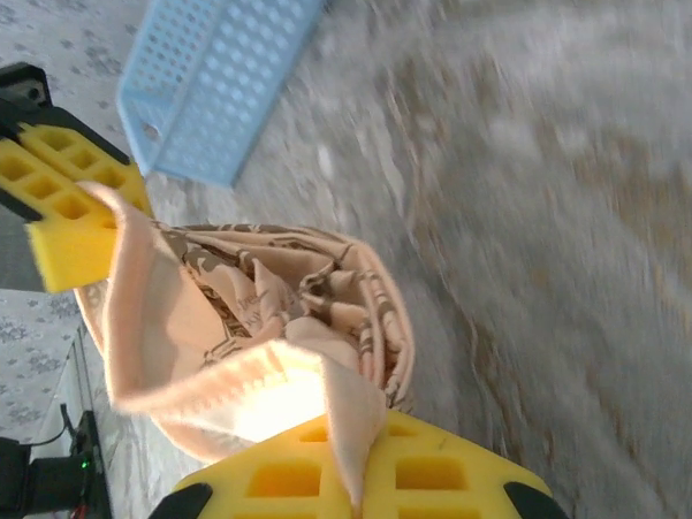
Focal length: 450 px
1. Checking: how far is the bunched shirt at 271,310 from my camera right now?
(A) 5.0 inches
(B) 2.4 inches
A
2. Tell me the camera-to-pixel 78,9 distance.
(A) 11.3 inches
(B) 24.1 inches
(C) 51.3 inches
B
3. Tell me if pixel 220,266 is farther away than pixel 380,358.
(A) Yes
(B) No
A
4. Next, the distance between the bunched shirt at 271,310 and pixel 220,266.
0.9 inches
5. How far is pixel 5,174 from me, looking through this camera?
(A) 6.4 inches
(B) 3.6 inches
A
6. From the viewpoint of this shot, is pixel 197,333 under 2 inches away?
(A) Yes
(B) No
B
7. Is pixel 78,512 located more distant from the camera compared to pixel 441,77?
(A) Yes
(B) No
A
